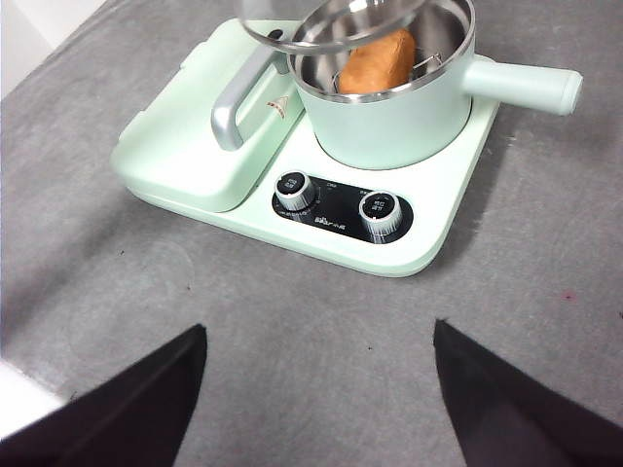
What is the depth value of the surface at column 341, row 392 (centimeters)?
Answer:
Around 35.5 cm.
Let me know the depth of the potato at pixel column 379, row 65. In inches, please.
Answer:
Looks like 14.0 in.
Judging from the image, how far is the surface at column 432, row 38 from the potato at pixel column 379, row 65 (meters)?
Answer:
approx 0.059 m
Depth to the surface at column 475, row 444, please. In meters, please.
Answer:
0.097 m.
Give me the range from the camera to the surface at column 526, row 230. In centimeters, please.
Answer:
38.8 cm.
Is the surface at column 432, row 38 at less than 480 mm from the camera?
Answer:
yes
